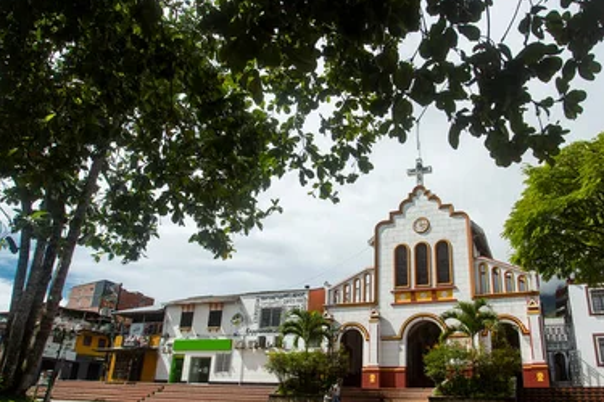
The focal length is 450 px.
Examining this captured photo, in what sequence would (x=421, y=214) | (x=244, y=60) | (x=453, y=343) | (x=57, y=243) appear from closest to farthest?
(x=244, y=60) < (x=57, y=243) < (x=453, y=343) < (x=421, y=214)

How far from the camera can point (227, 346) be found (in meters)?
29.0

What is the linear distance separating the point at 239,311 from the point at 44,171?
24.7 m

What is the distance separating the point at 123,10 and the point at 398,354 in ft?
66.2

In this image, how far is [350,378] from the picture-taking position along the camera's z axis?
77.0 ft

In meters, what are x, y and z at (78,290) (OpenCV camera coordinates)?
(-22.97, 9.42, 49.45)

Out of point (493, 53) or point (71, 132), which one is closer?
point (493, 53)

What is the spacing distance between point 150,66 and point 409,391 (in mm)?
18617

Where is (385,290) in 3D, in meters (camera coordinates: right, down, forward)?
(4.54, 4.81, 23.66)

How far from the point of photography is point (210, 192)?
709cm

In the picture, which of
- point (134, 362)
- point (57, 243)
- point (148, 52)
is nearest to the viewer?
point (148, 52)

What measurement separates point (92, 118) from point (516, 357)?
59.2 feet

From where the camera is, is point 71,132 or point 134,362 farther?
point 134,362

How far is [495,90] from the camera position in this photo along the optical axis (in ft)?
10.6

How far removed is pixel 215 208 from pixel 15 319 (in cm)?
931

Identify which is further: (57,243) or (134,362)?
(134,362)

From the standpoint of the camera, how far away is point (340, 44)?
3771 millimetres

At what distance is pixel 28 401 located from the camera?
13.1 meters

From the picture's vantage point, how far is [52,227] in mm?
12257

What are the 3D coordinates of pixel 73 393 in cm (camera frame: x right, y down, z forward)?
(-1251, 1071, 2609)

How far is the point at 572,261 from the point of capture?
31.1 feet

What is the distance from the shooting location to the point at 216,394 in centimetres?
2249

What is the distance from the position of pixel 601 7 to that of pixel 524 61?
58 centimetres
